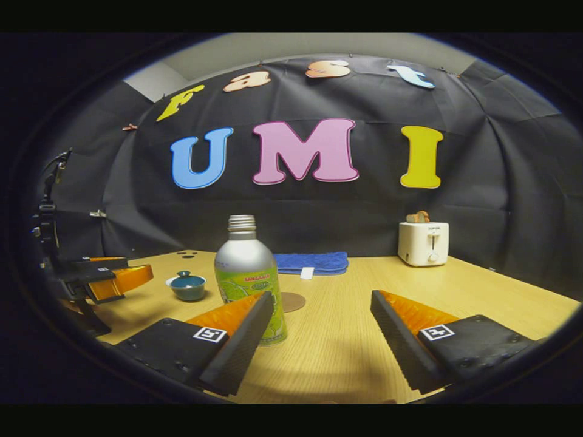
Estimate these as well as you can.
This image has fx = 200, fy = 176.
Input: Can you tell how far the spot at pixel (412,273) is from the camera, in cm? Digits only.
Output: 39.3
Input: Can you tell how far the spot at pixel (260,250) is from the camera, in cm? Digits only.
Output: 16.9
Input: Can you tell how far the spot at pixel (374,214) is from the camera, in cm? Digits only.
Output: 58.2
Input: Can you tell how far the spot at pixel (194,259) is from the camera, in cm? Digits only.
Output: 61.7
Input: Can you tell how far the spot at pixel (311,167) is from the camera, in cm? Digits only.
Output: 60.2
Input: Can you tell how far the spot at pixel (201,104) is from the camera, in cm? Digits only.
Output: 62.2
